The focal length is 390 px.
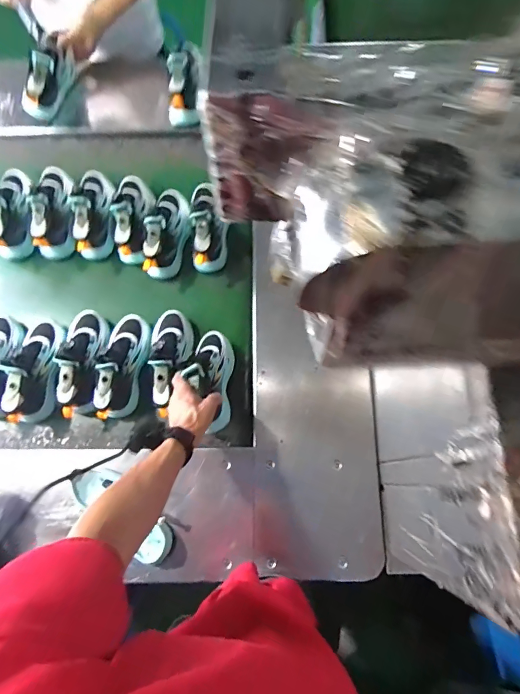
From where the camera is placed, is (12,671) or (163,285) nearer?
(12,671)

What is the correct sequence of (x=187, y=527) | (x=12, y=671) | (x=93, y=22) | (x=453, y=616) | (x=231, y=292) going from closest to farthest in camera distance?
(x=12, y=671), (x=187, y=527), (x=231, y=292), (x=93, y=22), (x=453, y=616)

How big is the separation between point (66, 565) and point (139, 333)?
583 mm

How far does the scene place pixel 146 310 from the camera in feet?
3.095

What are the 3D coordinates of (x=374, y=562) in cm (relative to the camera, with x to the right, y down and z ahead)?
(20.9, 39.6, 69.5)

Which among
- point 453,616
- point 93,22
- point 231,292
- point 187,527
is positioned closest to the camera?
point 187,527

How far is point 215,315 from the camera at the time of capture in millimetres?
910

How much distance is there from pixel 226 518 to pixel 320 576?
20.2 cm

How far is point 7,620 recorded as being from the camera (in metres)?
0.218

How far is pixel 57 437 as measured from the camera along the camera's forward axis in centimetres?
81.3

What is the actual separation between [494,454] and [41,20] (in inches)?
55.46

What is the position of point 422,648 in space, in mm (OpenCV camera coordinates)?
(569, 1059, 1310)

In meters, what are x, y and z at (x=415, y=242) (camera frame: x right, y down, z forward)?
(0.071, -0.047, 0.182)

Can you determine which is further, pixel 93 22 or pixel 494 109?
pixel 93 22

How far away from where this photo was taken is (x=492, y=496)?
1.216ft

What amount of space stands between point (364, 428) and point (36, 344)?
67.5 centimetres

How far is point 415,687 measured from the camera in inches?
49.59

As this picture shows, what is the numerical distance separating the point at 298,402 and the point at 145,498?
398mm

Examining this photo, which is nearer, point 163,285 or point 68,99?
point 163,285

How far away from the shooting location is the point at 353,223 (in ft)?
0.637

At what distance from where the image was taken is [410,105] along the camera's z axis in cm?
20.1

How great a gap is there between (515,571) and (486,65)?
1.247 ft

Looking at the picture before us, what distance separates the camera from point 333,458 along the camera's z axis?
75.2 centimetres
